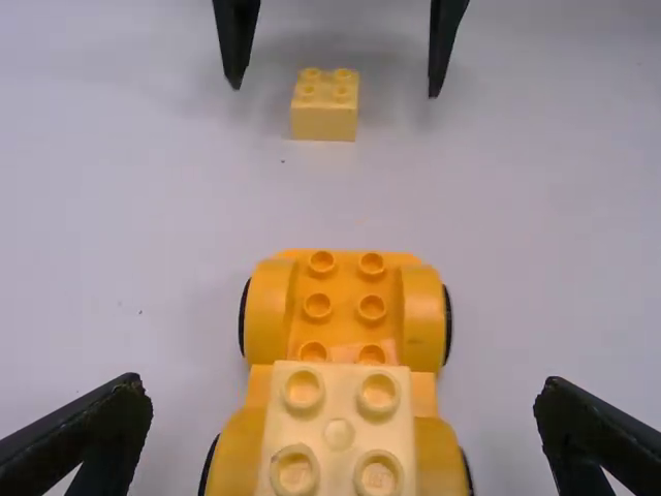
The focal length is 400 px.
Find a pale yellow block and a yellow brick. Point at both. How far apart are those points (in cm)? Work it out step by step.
Pale yellow block: at (338, 429), depth ~ 8.4 cm
Yellow brick: at (324, 102), depth ~ 19.5 cm
Offset in the image plane ~ 11.0 cm
Depth offset = 19.5 - 8.4 = 11.1 cm
Total distance = sqrt(offset in the image plane**2 + depth offset**2) = sqrt(11.0**2 + 11.1**2) = 15.6 cm
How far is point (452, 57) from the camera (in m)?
0.267
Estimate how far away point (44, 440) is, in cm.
6.3
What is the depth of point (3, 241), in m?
0.166
